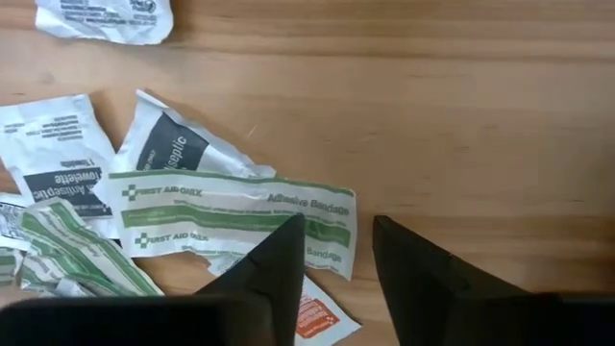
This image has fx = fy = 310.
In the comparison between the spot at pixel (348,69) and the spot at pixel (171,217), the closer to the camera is the spot at pixel (348,69).
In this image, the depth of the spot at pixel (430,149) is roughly 0.09 m.
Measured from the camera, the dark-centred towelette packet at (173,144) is 0.11 m away.
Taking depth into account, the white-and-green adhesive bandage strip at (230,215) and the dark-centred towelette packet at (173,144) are 0.03 m apart.
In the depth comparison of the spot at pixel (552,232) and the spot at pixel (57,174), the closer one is the spot at pixel (552,232).
